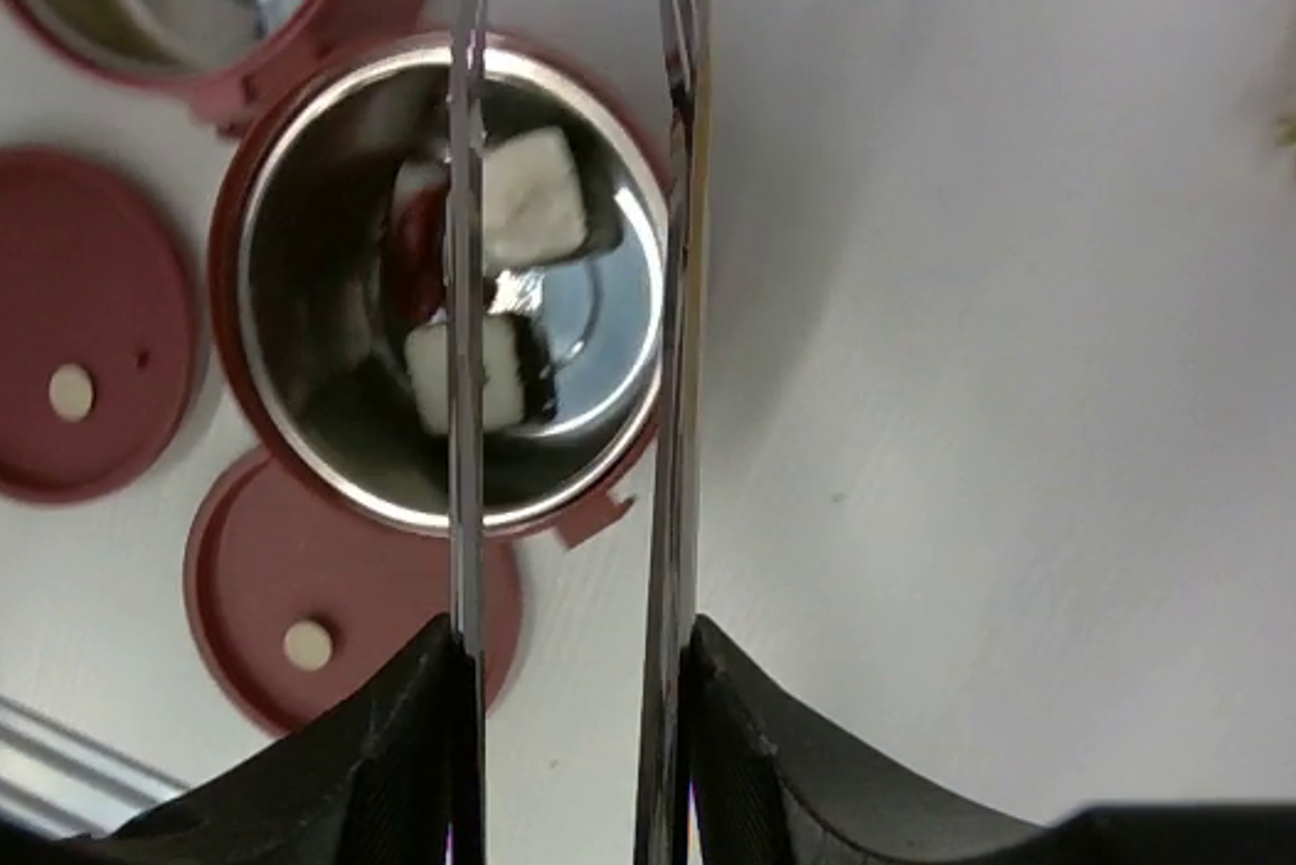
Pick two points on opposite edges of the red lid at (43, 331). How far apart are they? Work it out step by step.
Real span ≈ 14.2 cm
Endpoints: (43, 149), (43, 501)
Span in the image = 501 − 149 = 352 px
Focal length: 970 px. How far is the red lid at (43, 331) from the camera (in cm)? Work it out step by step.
Distance from the camera = focal length × real span / span in the image = 970 × 14.2 / 352 = 39.1 cm
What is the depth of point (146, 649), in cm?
43.1
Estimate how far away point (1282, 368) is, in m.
0.32
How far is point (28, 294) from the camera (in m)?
0.40
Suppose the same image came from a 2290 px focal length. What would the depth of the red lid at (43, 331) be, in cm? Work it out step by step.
Distance from the camera = focal length × real span / span in the image = 2290 × 14.2 / 352 = 92.4 cm
